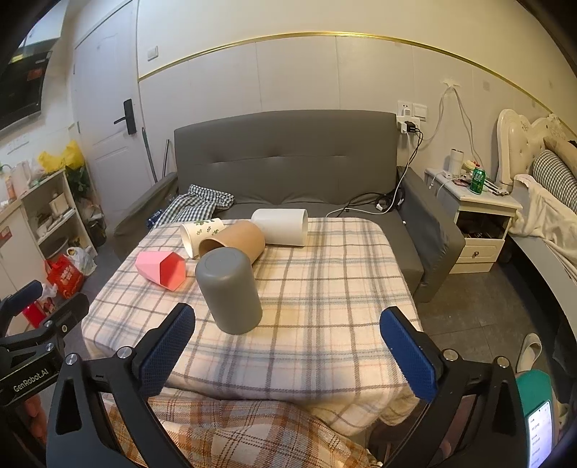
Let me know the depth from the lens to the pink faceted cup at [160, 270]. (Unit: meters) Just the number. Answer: 0.315
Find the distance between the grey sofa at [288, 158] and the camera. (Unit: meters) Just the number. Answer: 0.988
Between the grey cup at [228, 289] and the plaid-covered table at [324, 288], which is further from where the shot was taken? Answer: plaid-covered table
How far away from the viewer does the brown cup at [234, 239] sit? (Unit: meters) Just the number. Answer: 0.333
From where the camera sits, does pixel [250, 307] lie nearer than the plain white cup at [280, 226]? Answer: yep
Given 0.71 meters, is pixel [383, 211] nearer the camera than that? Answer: nope
